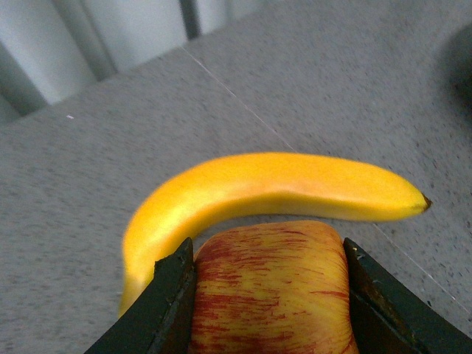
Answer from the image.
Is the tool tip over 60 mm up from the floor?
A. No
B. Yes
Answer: B
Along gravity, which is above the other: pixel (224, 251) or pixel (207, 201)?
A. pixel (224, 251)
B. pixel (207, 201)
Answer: A
